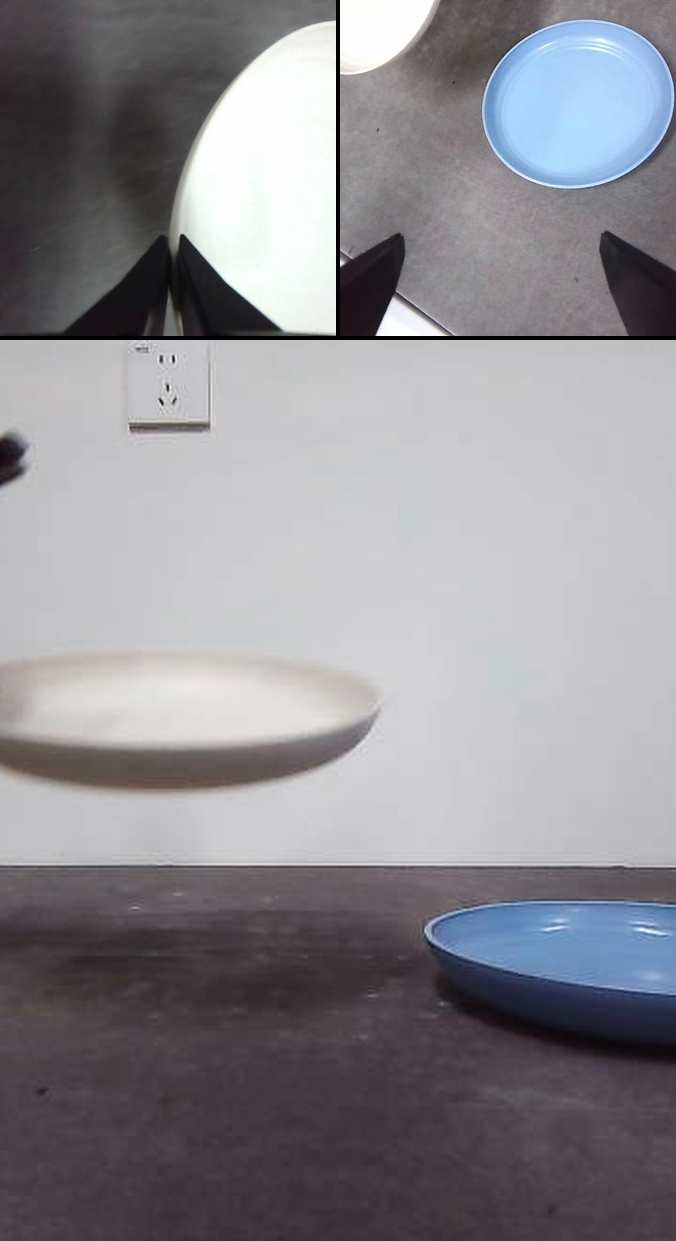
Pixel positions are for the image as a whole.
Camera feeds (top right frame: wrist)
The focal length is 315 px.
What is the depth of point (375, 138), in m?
0.42
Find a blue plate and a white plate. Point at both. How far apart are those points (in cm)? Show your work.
Blue plate: at (578, 101), depth ~ 35.8 cm
White plate: at (357, 31), depth ~ 36.1 cm
Offset across the image ~ 26.4 cm
Depth offset = 36.1 - 35.8 = 0.3 cm
Total distance = sqrt(offset across the image**2 + depth offset**2) = sqrt(26.4**2 + 0.3**2) = 26.4 cm
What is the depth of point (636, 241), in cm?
30.3
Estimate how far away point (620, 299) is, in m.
0.11
